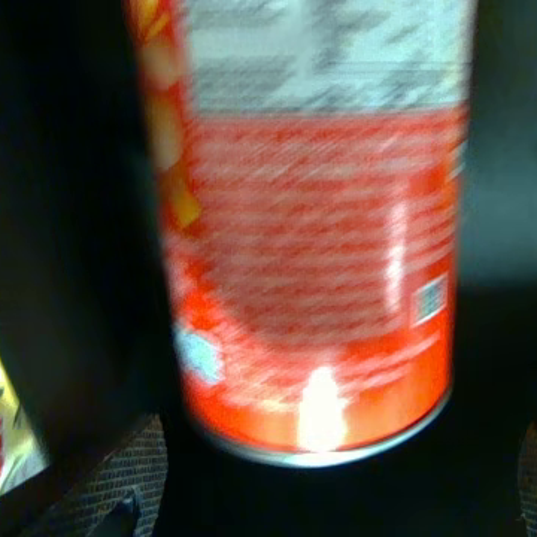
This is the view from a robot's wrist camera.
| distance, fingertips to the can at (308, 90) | 6 centimeters |
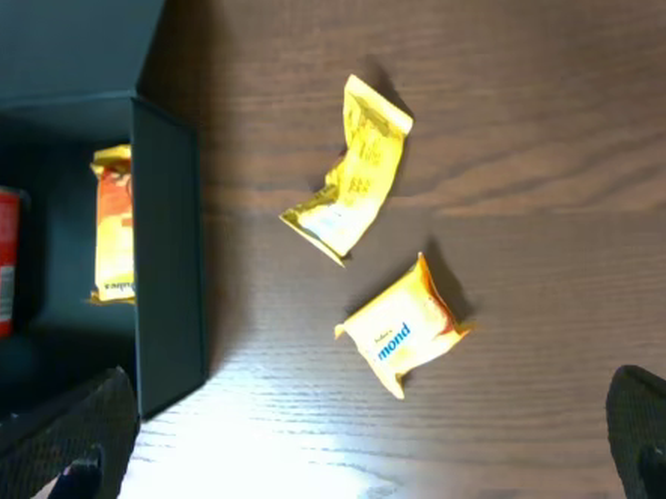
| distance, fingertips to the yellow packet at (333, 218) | 21 centimeters |
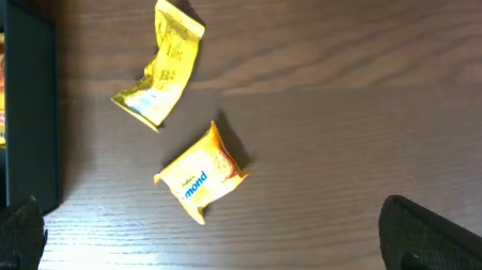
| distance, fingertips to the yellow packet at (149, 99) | 22 centimeters |
